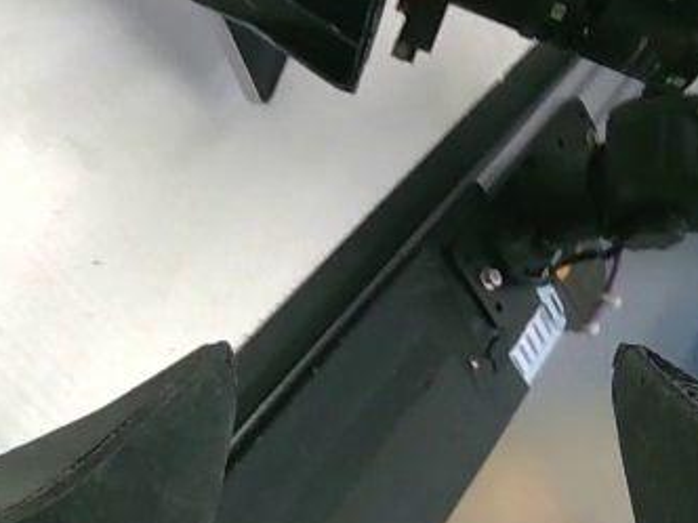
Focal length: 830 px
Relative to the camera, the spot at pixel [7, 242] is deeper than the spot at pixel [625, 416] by 221 mm.
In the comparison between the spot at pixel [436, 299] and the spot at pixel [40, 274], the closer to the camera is the spot at pixel [40, 274].
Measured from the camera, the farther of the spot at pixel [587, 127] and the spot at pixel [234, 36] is the spot at pixel [587, 127].
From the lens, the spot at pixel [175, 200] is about 404 mm away.
